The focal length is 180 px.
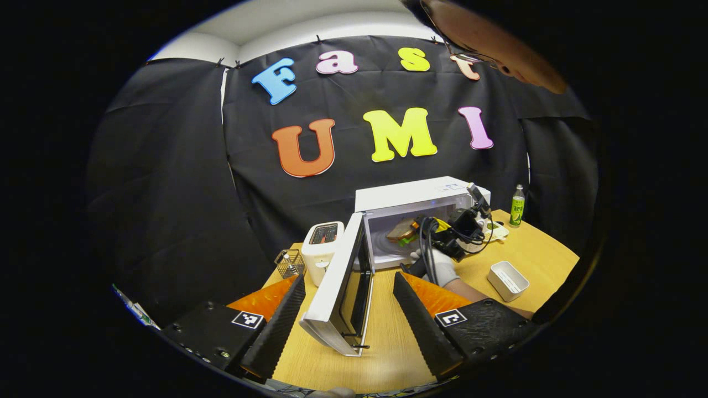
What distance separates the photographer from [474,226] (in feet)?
1.049

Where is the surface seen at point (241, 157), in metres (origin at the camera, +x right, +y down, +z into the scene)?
(-0.520, -0.237, 0.690)

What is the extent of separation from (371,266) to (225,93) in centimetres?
114.4

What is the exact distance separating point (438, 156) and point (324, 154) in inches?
21.27

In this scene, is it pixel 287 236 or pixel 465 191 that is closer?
pixel 465 191

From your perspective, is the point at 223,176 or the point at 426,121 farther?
the point at 426,121

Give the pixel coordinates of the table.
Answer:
(542, 260)

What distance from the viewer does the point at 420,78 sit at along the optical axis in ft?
2.144

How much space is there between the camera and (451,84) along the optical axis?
642 mm

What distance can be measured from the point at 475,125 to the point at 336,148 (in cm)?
74.5

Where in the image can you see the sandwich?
(402, 229)

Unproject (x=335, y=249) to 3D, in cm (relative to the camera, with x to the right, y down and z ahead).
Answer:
(-4.1, 13.2, 41.8)

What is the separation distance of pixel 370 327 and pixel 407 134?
837 mm

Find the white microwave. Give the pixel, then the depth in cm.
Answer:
(420,193), 47.1 cm

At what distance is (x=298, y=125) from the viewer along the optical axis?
2.314ft

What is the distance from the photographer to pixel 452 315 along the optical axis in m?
0.065

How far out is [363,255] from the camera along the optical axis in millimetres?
425

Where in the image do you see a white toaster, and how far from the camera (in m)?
(322, 249), 0.421 m

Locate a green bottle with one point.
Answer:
[516,207]

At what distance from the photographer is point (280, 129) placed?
0.698 m

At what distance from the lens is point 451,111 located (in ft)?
2.282

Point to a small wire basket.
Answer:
(289,263)
